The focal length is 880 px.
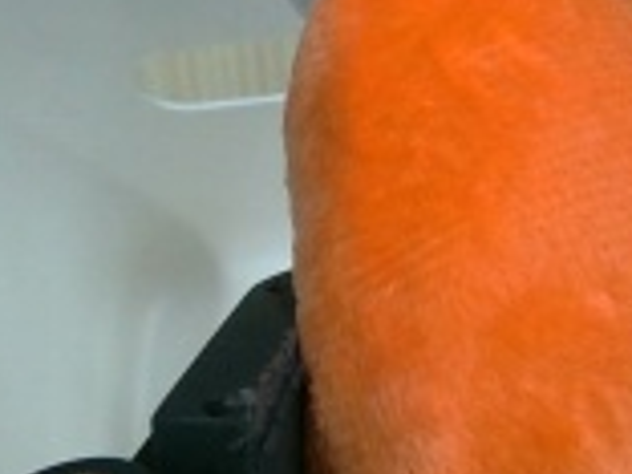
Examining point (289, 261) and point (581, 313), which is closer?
point (581, 313)

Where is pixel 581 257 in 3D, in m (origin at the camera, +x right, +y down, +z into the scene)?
(0.022, 0.002, 0.070)

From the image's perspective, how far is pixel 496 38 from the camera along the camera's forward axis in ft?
0.261

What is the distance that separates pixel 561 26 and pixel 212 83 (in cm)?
30.7

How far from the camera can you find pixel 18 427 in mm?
266

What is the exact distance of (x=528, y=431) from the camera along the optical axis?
0.218 ft

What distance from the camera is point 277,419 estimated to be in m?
0.074

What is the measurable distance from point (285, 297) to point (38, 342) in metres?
0.203

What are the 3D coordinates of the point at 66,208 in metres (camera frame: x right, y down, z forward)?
(-0.071, -0.008, 0.281)

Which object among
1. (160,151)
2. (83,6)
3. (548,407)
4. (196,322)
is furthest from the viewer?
(196,322)

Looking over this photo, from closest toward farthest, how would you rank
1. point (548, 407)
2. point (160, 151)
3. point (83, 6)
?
1. point (548, 407)
2. point (83, 6)
3. point (160, 151)

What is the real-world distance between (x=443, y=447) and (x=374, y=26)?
0.132 feet

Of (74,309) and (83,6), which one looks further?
(74,309)

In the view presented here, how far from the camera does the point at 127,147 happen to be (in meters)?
0.274

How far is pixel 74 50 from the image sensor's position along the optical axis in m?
0.238

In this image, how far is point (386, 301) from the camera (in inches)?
2.92

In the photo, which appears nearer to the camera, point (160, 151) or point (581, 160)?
point (581, 160)

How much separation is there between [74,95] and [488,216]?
198 mm

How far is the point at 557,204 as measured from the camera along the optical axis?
7.2cm

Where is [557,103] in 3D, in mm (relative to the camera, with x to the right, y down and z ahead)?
(21, -12, 76)

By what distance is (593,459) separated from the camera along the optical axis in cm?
6.5
